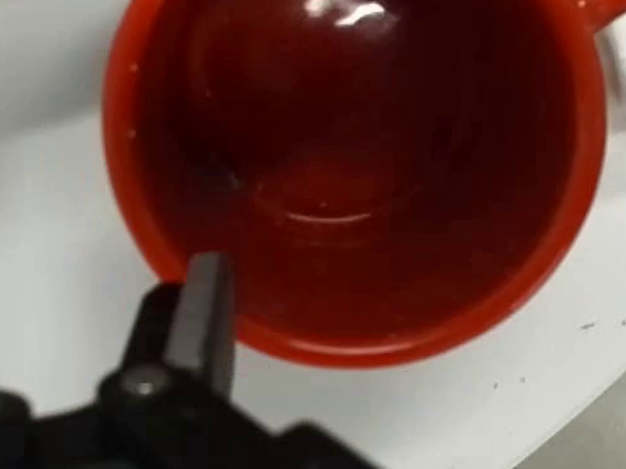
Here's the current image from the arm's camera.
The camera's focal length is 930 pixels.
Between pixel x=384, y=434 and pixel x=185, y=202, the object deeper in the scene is pixel x=384, y=434.
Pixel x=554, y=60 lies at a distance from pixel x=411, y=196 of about 2.9 inches.
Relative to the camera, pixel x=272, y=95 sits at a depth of 9.3 inches.
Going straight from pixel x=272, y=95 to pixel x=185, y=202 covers 1.9 inches.
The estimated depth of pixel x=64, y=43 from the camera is 9.4 inches.
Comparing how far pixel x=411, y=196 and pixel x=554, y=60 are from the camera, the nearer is pixel x=554, y=60.
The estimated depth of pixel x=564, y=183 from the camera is 6.9 inches.
